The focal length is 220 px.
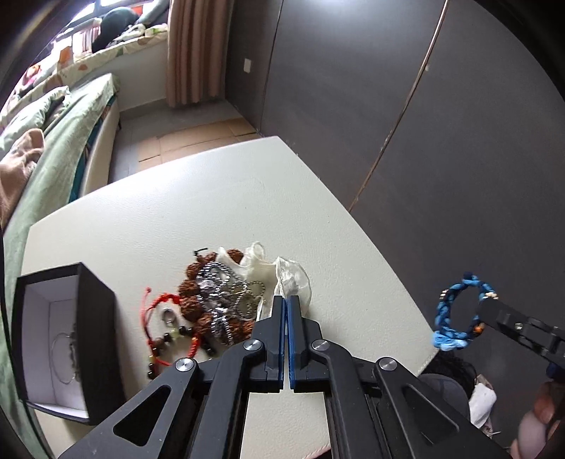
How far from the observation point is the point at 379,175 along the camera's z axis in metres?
0.57

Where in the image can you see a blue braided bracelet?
(456, 318)

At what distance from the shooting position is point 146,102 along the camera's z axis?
1.12 metres

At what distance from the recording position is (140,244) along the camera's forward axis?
0.18 metres

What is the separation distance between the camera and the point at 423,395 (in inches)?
1.84

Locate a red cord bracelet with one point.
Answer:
(159, 311)

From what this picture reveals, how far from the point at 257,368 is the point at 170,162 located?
28.6cm

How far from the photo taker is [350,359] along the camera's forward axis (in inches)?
2.78

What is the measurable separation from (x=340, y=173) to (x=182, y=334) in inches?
27.75

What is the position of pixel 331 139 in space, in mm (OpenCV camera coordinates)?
(163, -368, 683)

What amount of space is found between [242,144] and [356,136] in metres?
0.45

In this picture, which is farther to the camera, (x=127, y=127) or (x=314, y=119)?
(x=127, y=127)

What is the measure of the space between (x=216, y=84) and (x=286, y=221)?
5.275 ft

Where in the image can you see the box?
[67,339]

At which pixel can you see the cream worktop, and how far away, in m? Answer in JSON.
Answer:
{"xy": [177, 219], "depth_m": 0.208}

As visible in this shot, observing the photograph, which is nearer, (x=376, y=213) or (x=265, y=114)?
(x=376, y=213)

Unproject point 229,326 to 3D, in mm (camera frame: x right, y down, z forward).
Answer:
(-39, 57, 142)

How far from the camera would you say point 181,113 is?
120.4 cm

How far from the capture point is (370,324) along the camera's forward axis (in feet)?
0.58

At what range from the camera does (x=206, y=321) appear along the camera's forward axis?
141 mm

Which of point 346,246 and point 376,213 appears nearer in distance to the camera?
point 346,246
